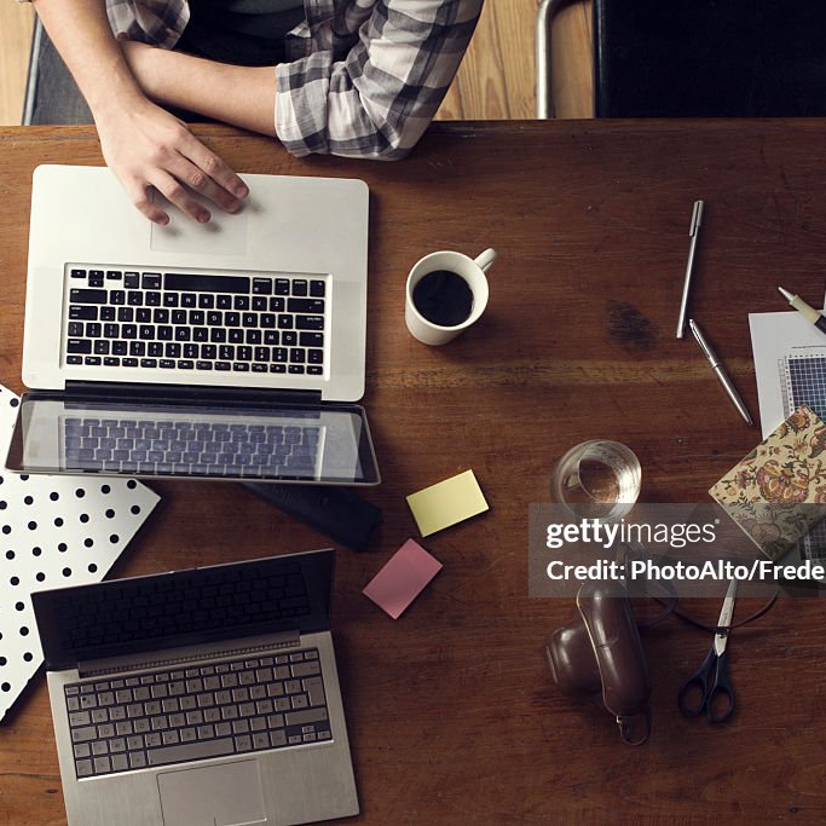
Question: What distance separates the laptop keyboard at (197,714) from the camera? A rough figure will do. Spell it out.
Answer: one hundred twenty-four centimetres

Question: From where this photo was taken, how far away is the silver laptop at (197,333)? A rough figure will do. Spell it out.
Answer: one hundred twenty-eight centimetres

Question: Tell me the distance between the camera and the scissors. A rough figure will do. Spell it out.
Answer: one hundred twenty-nine centimetres

